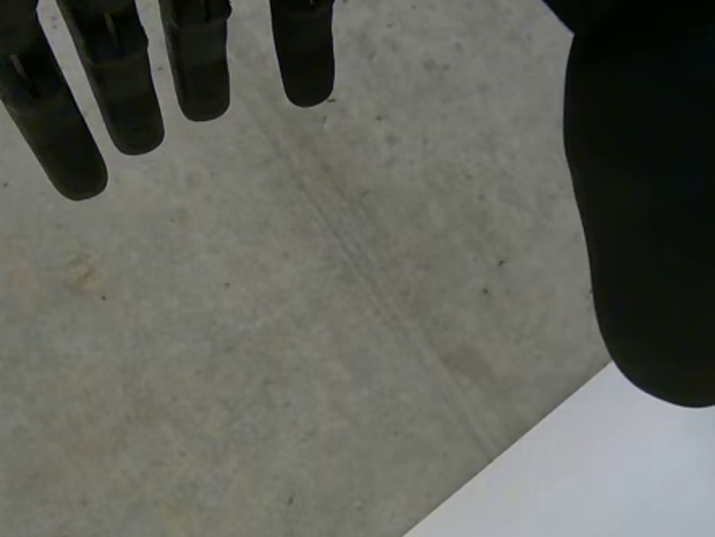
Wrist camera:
depth to the spot at pixel <398, 154> - 73.0 cm
camera range to the spot at pixel <97, 266> - 61.8 cm
the spot at pixel <489, 162> / the spot at pixel <398, 154> distance - 11.0 cm
